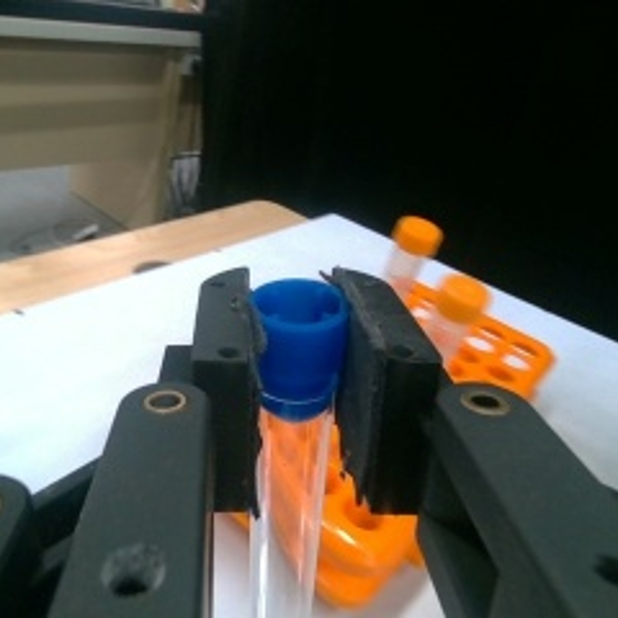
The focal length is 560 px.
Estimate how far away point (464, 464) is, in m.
0.064
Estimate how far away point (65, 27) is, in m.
1.439
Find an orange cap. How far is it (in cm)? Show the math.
Pixel: (464, 294)
Edges: (439, 287), (482, 308)
Span in the image = sqrt((482 - 439)^2 + (308 - 287)^2) = 48 px
Real span: about 1.9 cm
Distance from the camera = focal length * real span / span in the image = 560 * 1.9 / 48 = 22.2 cm
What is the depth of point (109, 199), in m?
2.103
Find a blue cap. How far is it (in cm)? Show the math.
Pixel: (299, 305)
Edges: (299, 279), (299, 418)
Span in the image = 418 - 279 = 139 px
Real span: about 2.6 cm
Distance from the camera = focal length * real span / span in the image = 560 * 2.6 / 139 = 10.5 cm
